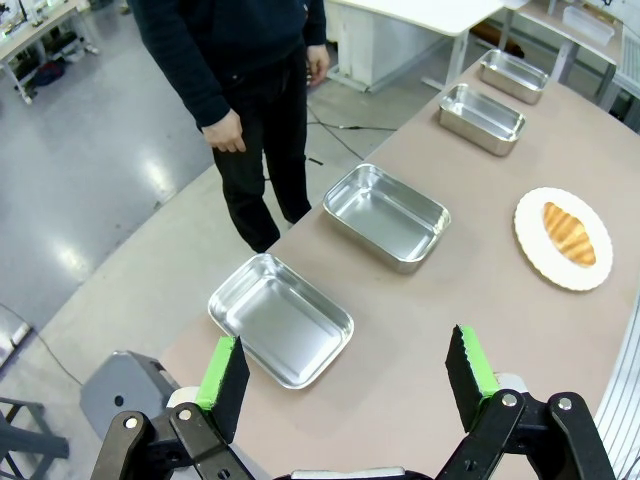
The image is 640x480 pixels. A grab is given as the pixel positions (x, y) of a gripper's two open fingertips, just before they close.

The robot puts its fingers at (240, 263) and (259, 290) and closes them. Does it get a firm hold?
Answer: Yes

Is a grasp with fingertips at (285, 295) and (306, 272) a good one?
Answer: Yes

